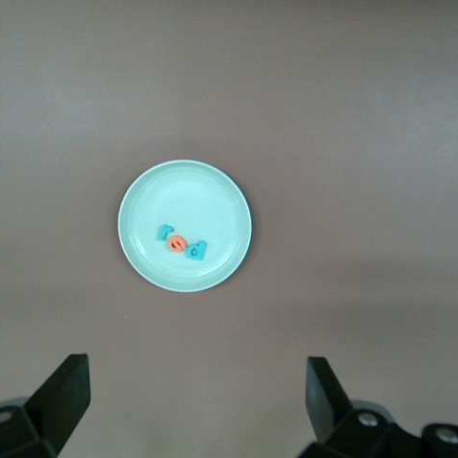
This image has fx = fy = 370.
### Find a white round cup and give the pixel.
white round cup not visible

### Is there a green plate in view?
yes

